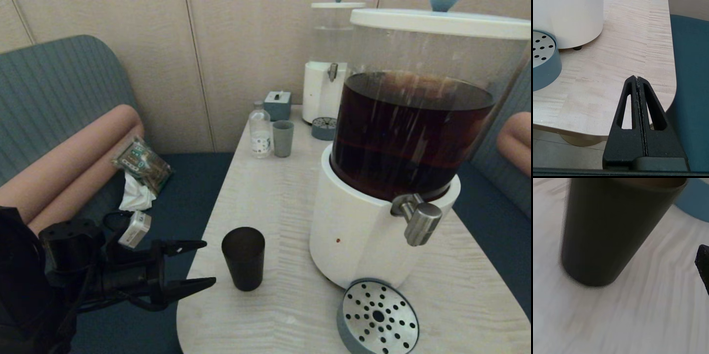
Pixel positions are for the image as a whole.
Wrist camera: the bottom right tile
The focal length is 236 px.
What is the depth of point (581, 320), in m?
0.197
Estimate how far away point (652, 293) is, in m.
0.236
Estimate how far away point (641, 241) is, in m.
0.189
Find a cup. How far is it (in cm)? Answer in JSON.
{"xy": [616, 203], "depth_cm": 15.0}
